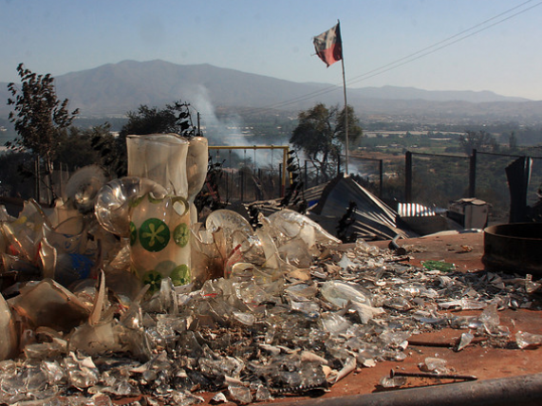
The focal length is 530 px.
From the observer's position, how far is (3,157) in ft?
85.7

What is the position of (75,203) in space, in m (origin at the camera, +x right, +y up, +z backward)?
(-1.42, 0.00, -3.72)

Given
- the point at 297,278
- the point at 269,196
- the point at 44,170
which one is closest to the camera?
the point at 297,278

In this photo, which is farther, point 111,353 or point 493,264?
point 493,264

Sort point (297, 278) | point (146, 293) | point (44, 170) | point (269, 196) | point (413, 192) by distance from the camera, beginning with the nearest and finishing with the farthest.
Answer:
point (146, 293) < point (297, 278) < point (44, 170) < point (269, 196) < point (413, 192)

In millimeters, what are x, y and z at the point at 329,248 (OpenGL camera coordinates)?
(498, -389, -4658)

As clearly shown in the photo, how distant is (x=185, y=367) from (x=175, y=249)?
3.02 feet

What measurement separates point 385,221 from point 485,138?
4597 centimetres

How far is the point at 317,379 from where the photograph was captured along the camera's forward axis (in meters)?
2.18

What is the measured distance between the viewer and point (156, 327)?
253cm

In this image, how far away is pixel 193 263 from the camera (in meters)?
3.37

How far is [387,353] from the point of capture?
2510 mm

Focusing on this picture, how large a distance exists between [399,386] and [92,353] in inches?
52.4

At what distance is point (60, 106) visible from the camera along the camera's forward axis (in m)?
11.1

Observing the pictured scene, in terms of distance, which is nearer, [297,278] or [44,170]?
[297,278]

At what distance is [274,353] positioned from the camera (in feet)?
7.95

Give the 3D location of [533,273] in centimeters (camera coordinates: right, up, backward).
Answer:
(168, -46, -365)

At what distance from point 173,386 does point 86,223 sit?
1667 millimetres

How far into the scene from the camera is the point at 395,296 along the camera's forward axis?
337cm

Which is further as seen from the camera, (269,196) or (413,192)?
(413,192)

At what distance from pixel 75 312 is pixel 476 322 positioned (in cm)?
208

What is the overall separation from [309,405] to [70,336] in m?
1.22

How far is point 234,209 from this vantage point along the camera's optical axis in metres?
7.55
